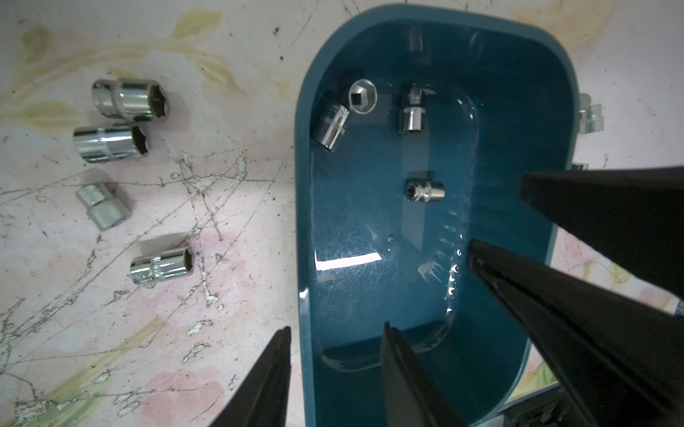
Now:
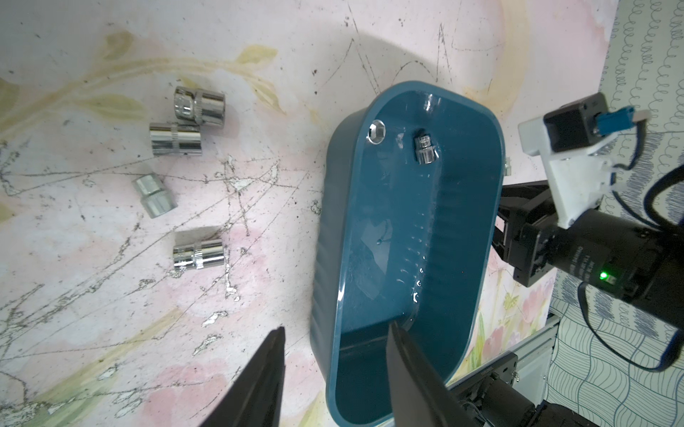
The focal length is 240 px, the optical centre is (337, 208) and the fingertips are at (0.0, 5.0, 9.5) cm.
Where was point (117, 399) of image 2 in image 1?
[116, 401]
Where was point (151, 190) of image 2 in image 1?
[95, 201]
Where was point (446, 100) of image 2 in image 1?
[449, 27]
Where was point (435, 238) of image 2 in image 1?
[473, 227]
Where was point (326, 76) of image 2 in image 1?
[293, 33]
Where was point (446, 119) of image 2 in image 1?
[478, 58]
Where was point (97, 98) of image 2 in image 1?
[29, 108]
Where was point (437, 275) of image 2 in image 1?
[477, 275]
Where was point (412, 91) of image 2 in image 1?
[386, 21]
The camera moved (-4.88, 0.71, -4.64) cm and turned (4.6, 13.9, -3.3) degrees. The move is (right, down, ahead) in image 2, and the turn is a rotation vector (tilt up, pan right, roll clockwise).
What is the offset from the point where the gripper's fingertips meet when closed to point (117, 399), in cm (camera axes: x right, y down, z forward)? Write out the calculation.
Match in image 1: (116, 401)
Lens distortion: small
Without the rotation = (116, 401) rotated by (-4.6, -13.9, 3.3) degrees = (-77, 495)
Shift in x = -77 - 117 = -194 px
Pixels from centre = -77 - 337 = -414 px
Depth = (focal length * move right - pixels from centre * move ahead) / shift = (240 * (-4.88) - (-414) * (-4.64)) / (-194) = (-1171.2 - 1920.96) / (-194) = -3092.16 / (-194) = 15.9 cm
Right of the camera ~ -14.6 cm
Down from the camera ~ 12.0 cm
From the fingertips = (right, down, depth) - fingertips = (-14.6, 12.0, 15.9) - (0.0, 5.0, 9.5) = (-14.6, 7.0, 6.4) cm
Between the fingers? no
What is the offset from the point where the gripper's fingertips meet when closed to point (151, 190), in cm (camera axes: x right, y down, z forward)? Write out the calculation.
Match in image 1: (95, 201)
Lens distortion: small
Without the rotation = (95, 201) rotated by (-4.6, -13.9, 3.3) degrees = (-63, 200)
Shift in x = -63 - 151 = -214 px
Pixels from centre = -63 - 337 = -400 px
Depth = (focal length * move right - pixels from centre * move ahead) / shift = (240 * (-4.88) - (-400) * (-4.64)) / (-214) = (-1171.2 - 1856) / (-214) = -3027.2 / (-214) = 14.1 cm
Right of the camera ~ -10.9 cm
Down from the camera ~ -0.9 cm
From the fingertips = (right, down, depth) - fingertips = (-10.9, -0.9, 14.1) - (0.0, 5.0, 9.5) = (-10.9, -5.9, 4.6) cm
Between the fingers? no
